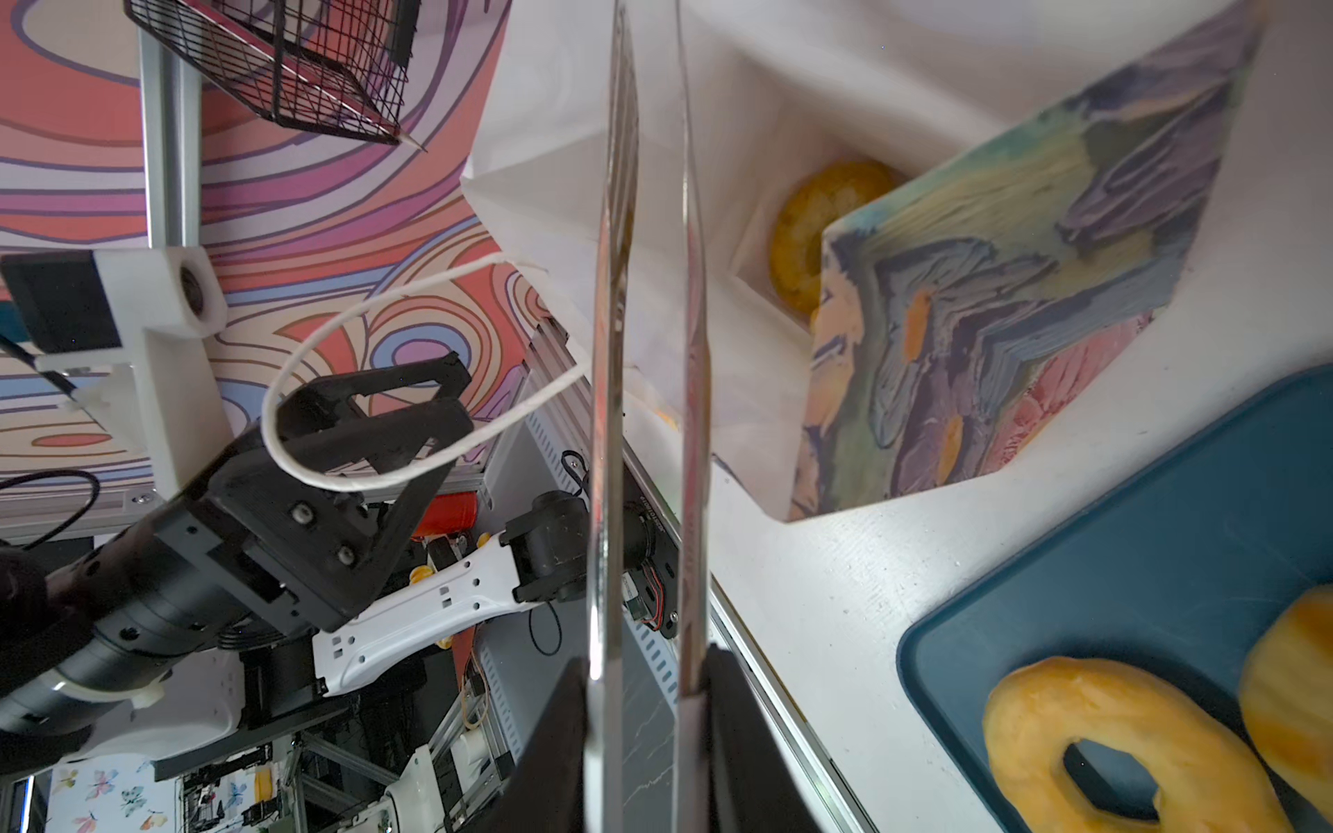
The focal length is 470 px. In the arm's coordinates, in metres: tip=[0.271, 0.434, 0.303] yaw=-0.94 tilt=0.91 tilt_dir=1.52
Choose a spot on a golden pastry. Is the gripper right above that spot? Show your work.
Golden pastry: at (1062, 701)
Spot straight below the gripper: (966, 524)
Gap right in the picture ≈ 0.044 m
Gap up in the picture ≈ -0.077 m
Picture right, in the arm's axes = (cos(yaw), sin(yaw)) = (cos(-0.94), sin(-0.94)) = (0.590, -0.808)
Picture up, in the arm's axes = (-sin(yaw), cos(yaw)) = (0.808, 0.590)
Move = gap right × picture right + gap up × picture up = 0.044 × (0.590, -0.808) + (-0.077) × (0.808, 0.590) = (-0.036, -0.081) m
Target = tip + move = (0.271, 0.434) + (-0.036, -0.081) = (0.235, 0.353) m
Length of the move = √((-0.036)² + (-0.081)²) = 0.089 m
Lined up (within 0.02 m)? 0.089 ≥ 0.02, so no
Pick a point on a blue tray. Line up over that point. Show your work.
Blue tray: at (1168, 574)
Spot straight below the gripper: (966, 524)
Gap right in the picture ≈ 0.084 m
Gap up in the picture ≈ -0.013 m
Picture right, in the arm's axes = (cos(yaw), sin(yaw)) = (cos(-0.94), sin(-0.94)) = (0.590, -0.808)
Picture up, in the arm's axes = (-sin(yaw), cos(yaw)) = (0.808, 0.590)
Move = gap right × picture right + gap up × picture up = 0.084 × (0.590, -0.808) + (-0.013) × (0.808, 0.590) = (0.039, -0.076) m
Target = tip + move = (0.271, 0.434) + (0.039, -0.076) = (0.310, 0.358) m
Length of the move = √(0.039² + (-0.076)²) = 0.085 m
Already lined up (within 0.02 m)? 0.085 ≥ 0.02, so no
